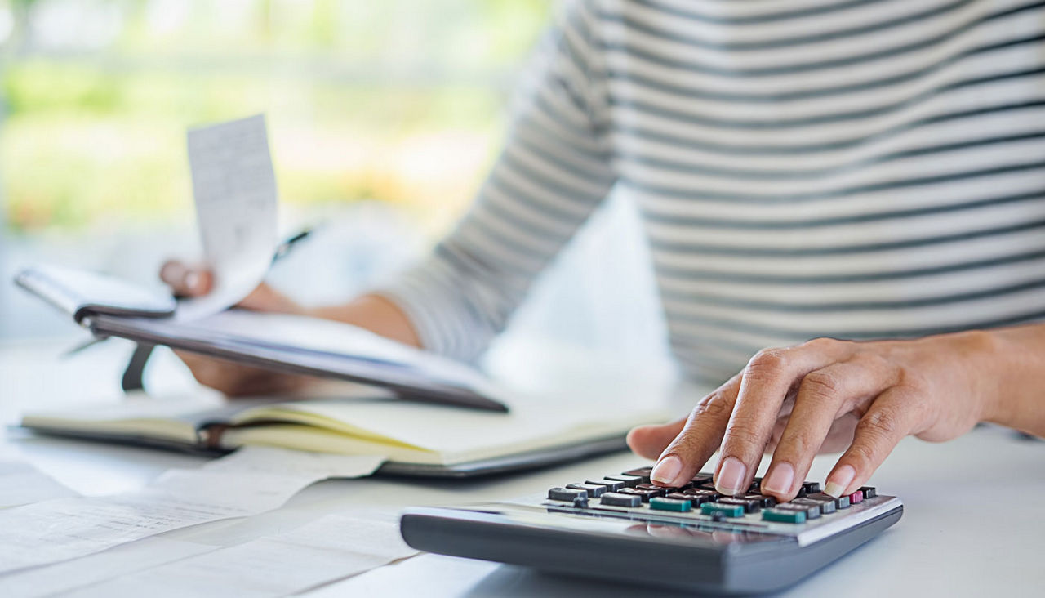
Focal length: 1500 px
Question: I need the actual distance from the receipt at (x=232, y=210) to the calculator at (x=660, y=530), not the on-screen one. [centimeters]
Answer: Approximately 38.2 cm.

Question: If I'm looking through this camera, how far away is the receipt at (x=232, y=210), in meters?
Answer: Approximately 0.789 m.

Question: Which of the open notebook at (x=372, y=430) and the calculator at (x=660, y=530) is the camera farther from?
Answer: The open notebook.

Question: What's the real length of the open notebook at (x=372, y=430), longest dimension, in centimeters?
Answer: Approximately 30.1 cm.

